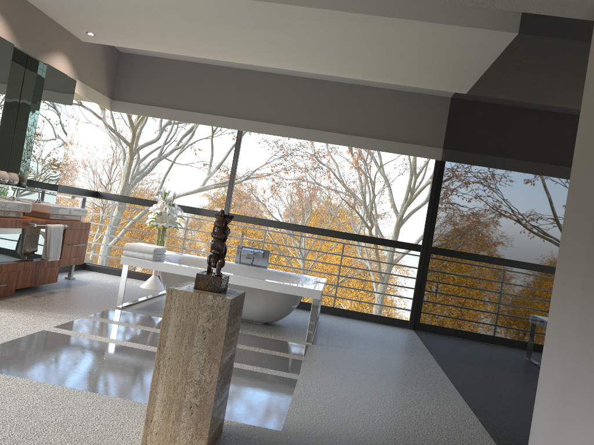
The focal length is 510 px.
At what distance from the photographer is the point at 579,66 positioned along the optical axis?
8.77 feet

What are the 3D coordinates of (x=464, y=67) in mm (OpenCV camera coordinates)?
(1570, -1407, 4825)

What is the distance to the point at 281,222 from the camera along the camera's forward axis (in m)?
6.73

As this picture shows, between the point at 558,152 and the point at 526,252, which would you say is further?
the point at 526,252

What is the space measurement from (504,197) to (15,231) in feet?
13.7

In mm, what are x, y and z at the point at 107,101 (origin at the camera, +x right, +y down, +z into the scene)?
(-2510, -1535, 6818)

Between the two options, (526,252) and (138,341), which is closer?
(526,252)

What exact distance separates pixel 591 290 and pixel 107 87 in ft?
20.6

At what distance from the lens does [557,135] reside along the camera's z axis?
281 centimetres

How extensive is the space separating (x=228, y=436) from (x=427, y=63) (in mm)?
3812

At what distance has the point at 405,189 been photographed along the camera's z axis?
8596mm

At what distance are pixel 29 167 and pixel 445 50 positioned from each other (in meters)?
4.29

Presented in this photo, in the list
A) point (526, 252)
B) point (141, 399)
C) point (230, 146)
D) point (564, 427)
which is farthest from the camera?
point (230, 146)

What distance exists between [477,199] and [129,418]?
318 centimetres

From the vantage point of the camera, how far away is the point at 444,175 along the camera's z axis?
20.0ft

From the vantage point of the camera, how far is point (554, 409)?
2.32 metres

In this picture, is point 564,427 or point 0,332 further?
point 0,332

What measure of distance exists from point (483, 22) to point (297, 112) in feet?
10.2

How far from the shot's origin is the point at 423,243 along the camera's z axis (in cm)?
653

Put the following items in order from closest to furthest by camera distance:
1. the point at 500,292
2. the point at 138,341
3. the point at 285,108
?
the point at 500,292, the point at 138,341, the point at 285,108

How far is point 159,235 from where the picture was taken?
6343 millimetres

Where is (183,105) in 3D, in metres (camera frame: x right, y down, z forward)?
(-1.52, -1.50, 6.87)

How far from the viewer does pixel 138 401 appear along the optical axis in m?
2.72
